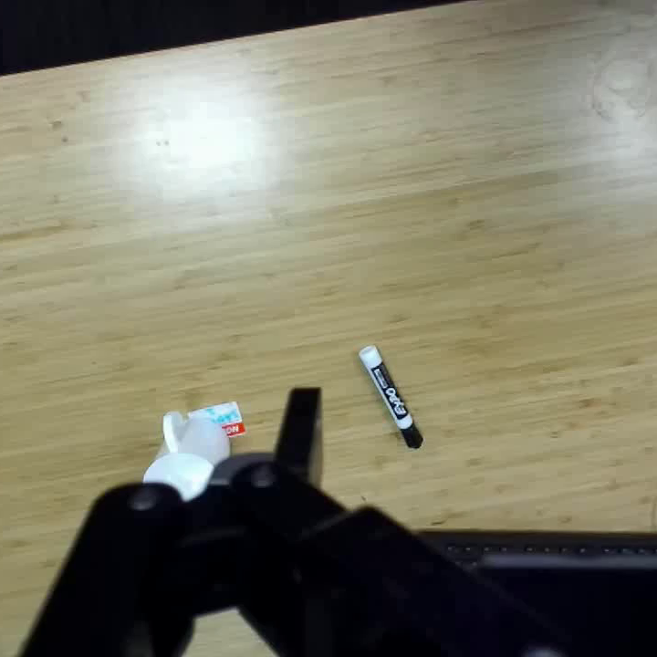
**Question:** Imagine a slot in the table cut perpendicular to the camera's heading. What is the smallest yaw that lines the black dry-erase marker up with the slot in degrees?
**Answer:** approximately 61 deg

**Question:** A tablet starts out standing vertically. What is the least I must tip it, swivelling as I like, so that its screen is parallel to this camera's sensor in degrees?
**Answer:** approximately 71 deg

